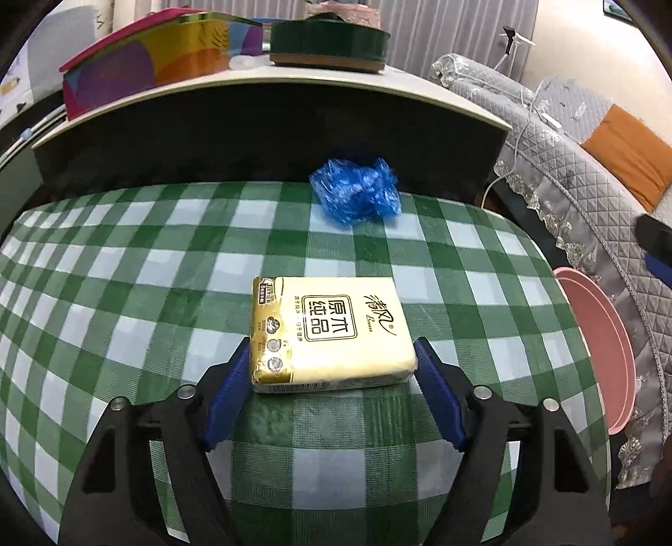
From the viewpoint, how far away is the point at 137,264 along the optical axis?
0.147m

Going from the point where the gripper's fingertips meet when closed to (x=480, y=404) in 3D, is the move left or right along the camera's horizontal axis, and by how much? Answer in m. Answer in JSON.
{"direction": "right", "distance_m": 0.047}

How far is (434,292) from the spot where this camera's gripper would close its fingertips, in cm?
7.6

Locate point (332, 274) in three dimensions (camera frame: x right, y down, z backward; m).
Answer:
(-0.003, 0.000, -0.162)

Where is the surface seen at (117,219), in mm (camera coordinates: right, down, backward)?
(-202, -50, -172)

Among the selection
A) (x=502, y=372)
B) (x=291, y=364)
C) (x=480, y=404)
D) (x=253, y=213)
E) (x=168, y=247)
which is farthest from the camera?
(x=253, y=213)

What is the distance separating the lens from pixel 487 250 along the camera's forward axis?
0.654 feet

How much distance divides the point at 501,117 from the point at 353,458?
1156 millimetres

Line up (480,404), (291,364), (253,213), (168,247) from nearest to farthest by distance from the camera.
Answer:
(480,404) → (291,364) → (168,247) → (253,213)

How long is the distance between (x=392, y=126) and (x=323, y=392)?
0.646 feet

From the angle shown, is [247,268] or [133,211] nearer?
[247,268]

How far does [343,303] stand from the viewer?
119 millimetres

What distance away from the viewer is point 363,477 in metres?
0.089

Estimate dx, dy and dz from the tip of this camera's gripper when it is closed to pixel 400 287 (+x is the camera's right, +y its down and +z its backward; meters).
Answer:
(0.042, -0.026, -0.032)

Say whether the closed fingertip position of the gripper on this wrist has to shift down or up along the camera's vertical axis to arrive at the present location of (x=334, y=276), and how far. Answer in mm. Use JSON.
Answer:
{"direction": "up", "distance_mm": 33}

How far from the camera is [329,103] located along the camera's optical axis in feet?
0.552

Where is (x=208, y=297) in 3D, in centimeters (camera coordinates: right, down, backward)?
(-7.6, 1.4, -14.0)

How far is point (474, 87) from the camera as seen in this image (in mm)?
909

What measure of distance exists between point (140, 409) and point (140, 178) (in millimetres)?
243

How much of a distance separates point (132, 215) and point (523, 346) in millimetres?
333

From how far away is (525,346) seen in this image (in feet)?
0.462

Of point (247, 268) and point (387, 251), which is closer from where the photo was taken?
point (247, 268)

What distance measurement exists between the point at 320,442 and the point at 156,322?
112 millimetres

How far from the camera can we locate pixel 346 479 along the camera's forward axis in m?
0.088

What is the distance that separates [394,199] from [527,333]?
146 mm

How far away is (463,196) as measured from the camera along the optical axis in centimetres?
23.7

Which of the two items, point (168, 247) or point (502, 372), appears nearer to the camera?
point (502, 372)
